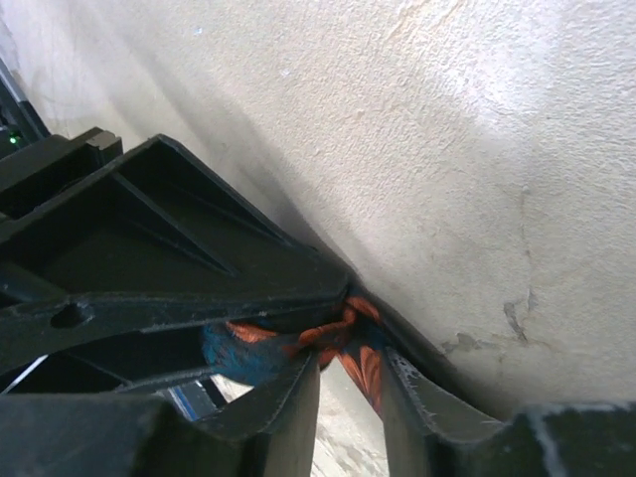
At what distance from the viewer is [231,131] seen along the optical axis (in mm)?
182

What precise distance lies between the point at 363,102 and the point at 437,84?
0.026 meters

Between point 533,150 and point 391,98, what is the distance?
41mm

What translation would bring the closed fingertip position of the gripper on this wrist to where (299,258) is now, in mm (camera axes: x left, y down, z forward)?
(16, -31, 2)

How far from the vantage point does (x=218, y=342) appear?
149mm

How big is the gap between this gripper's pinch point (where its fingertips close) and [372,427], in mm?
60

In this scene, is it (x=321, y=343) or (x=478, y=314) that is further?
(x=321, y=343)

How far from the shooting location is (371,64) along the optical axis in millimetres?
116

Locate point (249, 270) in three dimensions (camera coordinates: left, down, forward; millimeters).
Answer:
(21, 10, 139)

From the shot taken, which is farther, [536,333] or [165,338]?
[165,338]

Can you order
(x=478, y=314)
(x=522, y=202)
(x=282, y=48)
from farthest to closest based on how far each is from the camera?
1. (x=282, y=48)
2. (x=478, y=314)
3. (x=522, y=202)

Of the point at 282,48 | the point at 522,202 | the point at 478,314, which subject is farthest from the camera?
the point at 282,48

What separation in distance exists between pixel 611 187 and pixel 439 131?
0.041m

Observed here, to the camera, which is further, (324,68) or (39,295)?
(324,68)

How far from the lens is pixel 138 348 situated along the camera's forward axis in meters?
0.155

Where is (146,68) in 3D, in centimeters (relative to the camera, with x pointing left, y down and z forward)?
(8.4, -8.4, 22.0)

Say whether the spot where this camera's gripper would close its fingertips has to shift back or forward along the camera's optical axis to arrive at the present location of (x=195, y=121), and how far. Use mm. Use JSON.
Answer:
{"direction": "forward", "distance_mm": 57}

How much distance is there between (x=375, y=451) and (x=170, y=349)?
101mm

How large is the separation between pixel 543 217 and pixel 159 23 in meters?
0.179

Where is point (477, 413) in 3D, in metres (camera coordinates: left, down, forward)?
(-0.031, 0.034, 0.081)

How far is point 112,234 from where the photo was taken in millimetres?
135

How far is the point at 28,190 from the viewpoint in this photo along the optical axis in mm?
132

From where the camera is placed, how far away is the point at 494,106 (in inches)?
3.69

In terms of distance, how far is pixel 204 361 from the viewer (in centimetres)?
15.6

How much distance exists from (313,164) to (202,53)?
7.2 cm

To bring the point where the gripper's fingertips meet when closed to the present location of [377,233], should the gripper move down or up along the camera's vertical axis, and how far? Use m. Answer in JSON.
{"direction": "up", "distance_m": 0.040}

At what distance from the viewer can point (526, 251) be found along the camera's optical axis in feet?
0.329
